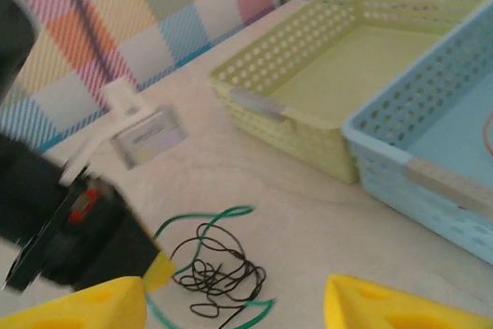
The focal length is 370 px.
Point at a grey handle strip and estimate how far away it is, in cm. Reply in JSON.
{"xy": [468, 193], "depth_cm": 20.9}
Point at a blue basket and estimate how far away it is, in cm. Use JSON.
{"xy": [416, 141], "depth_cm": 35.2}
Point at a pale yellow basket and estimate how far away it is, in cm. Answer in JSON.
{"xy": [291, 88], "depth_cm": 49.8}
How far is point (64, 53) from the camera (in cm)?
62.7
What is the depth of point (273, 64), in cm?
48.7
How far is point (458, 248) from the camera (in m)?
0.271
